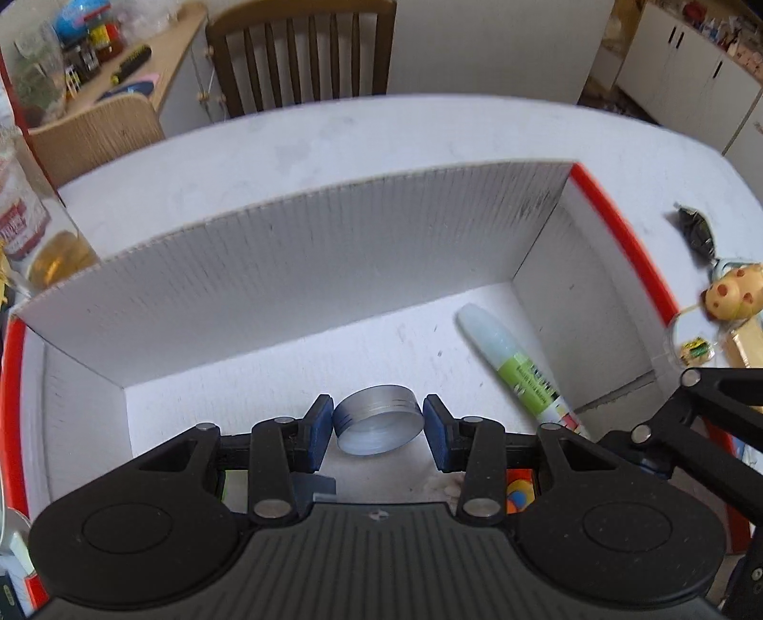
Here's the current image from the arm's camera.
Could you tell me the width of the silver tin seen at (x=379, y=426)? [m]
0.035
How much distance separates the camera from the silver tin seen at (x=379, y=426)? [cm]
13.8
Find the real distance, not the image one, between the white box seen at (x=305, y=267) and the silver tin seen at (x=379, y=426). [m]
0.076
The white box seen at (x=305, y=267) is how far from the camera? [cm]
15.7
